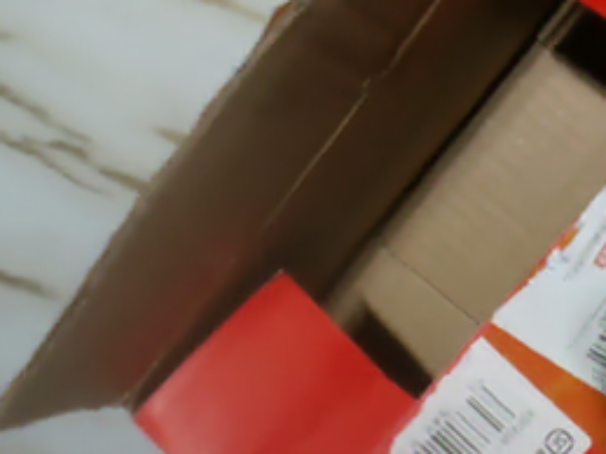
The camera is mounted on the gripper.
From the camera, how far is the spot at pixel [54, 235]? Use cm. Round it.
Looks like 46 centimetres.
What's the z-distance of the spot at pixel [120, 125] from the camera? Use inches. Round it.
It's roughly 18 inches from the lens.
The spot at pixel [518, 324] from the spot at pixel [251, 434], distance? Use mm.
Close to 80 millimetres.
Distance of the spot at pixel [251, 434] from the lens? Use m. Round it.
That's 0.29 metres.
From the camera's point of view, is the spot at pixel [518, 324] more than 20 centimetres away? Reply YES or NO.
YES
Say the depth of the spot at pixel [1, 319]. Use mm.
Its depth is about 471 millimetres.
